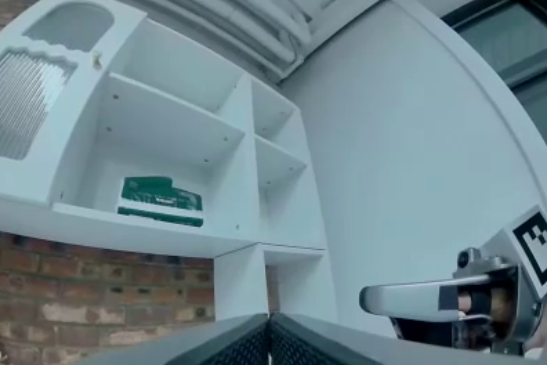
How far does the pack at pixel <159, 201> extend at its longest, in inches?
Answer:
Approx. 6.0 in
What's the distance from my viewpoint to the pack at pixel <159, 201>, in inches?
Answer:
Approx. 14.2 in
